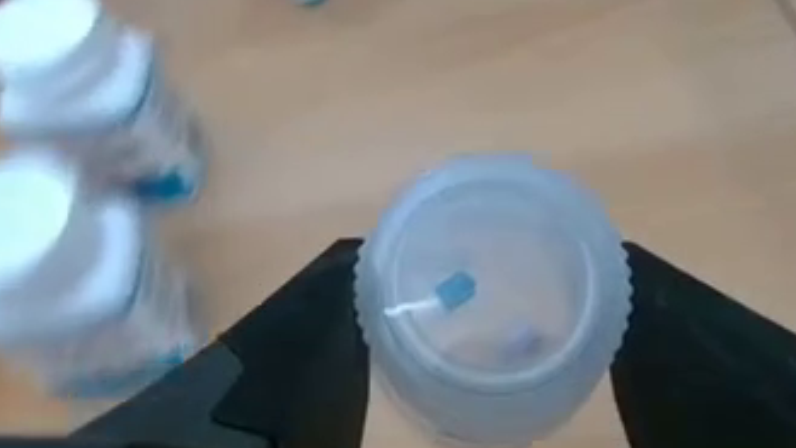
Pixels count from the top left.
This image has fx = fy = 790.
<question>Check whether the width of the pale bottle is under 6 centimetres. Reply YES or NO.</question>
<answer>YES.</answer>
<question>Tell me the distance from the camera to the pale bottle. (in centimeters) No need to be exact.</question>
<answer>Maybe 9 centimetres.</answer>
